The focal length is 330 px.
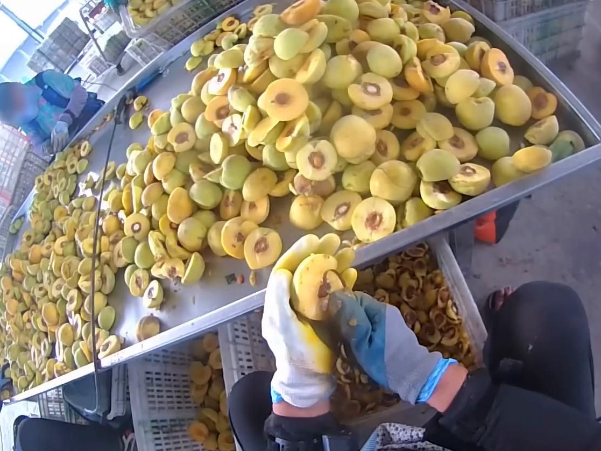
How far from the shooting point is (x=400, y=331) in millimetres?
307

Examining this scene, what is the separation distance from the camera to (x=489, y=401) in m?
0.233

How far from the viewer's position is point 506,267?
0.708 m

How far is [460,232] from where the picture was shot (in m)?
0.533

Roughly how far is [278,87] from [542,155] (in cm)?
37.5

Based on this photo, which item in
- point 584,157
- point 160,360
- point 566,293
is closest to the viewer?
point 566,293

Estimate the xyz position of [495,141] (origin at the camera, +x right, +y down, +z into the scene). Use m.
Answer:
(0.276, -0.129, 0.410)

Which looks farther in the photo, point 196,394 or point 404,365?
point 196,394

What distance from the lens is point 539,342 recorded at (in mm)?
249

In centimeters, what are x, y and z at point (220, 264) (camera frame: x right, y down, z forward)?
(-14.1, 6.5, 56.5)

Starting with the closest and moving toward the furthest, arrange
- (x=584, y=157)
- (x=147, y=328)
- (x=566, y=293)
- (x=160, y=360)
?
(x=566, y=293) → (x=584, y=157) → (x=147, y=328) → (x=160, y=360)

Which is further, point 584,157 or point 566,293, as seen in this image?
point 584,157

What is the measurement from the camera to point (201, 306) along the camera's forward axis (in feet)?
1.830

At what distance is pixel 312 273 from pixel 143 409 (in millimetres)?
720

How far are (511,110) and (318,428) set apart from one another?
0.502 metres

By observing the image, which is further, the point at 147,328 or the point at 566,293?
the point at 147,328

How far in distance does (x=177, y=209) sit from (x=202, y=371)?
0.574 m

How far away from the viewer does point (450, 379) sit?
0.866ft

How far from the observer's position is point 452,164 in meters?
0.404

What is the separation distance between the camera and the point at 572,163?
1.063ft

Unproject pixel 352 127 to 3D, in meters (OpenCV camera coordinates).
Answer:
(0.071, -0.140, 0.453)

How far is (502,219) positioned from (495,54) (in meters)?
0.412

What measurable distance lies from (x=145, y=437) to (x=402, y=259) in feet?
2.601
